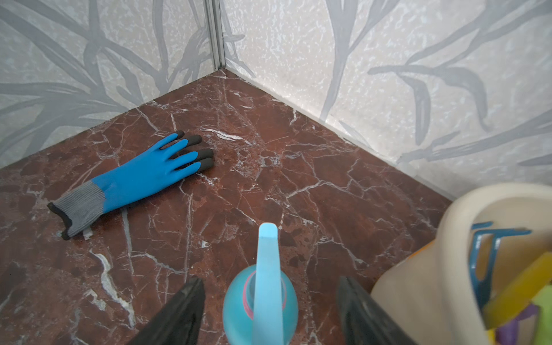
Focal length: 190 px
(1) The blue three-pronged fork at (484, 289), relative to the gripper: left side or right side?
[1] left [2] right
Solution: 2
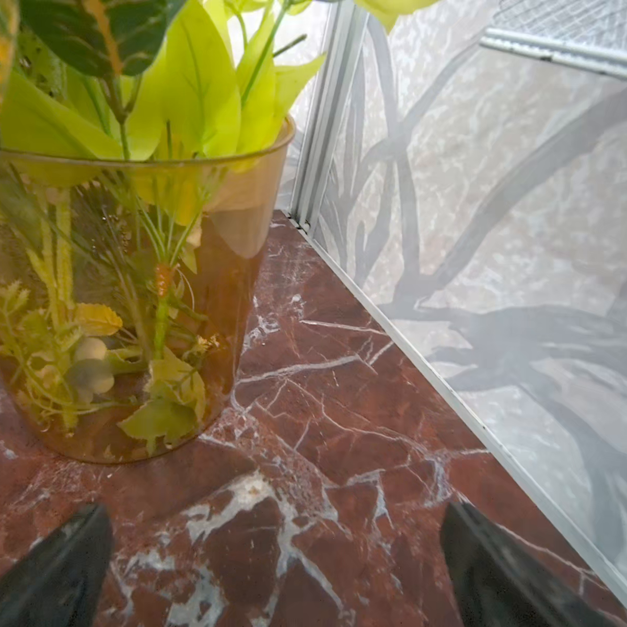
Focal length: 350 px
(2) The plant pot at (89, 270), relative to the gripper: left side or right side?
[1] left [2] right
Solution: 1
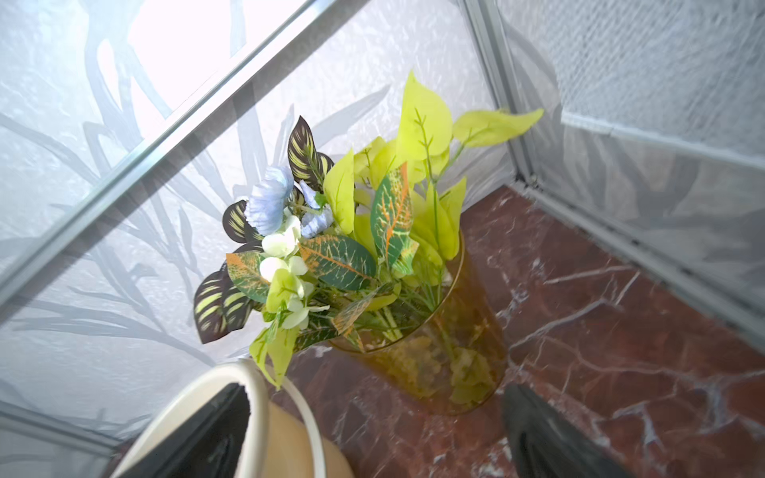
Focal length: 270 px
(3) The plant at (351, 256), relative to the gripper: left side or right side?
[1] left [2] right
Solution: 1
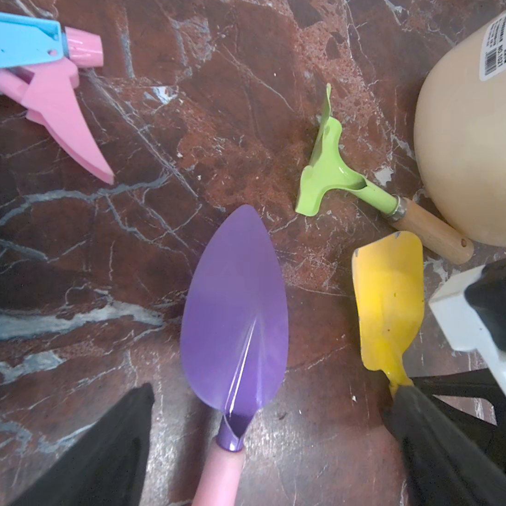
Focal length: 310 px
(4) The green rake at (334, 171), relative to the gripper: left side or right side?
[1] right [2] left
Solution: 1
